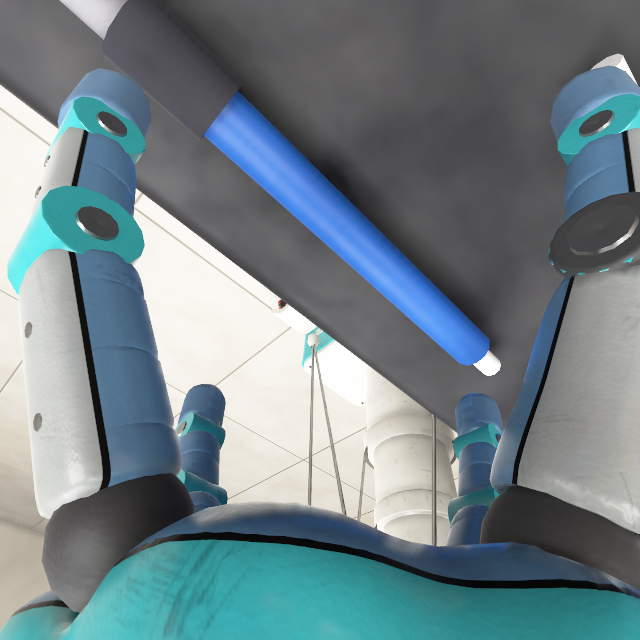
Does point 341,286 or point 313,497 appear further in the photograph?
point 313,497

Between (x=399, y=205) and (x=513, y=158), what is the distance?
1.48 inches

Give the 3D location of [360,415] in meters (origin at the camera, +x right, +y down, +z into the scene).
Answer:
(0.154, 0.362, 1.558)

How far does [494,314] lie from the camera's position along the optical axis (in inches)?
6.74

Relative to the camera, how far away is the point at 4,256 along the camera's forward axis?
116.8 centimetres

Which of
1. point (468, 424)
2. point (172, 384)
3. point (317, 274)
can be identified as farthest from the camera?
point (172, 384)

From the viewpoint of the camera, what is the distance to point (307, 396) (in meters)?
1.501

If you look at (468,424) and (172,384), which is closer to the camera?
(468,424)

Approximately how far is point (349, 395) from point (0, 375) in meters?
1.326

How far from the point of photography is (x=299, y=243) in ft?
0.506

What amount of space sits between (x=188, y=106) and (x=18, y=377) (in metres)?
1.799

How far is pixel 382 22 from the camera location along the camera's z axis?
10.9 centimetres

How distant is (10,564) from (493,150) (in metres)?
3.142

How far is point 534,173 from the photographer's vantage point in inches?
5.23

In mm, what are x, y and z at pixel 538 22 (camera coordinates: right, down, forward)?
(57, -78, 108)

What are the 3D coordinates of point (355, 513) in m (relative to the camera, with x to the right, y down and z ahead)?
(0.181, 0.984, 2.087)

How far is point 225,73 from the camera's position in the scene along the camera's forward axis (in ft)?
0.364

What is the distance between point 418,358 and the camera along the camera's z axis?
0.190m

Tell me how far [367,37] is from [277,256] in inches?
3.00

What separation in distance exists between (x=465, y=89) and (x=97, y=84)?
0.096m

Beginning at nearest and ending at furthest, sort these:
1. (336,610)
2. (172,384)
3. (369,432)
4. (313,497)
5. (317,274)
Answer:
(336,610), (317,274), (369,432), (172,384), (313,497)

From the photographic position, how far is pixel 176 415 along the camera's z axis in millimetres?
1622

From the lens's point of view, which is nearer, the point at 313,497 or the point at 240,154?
the point at 240,154
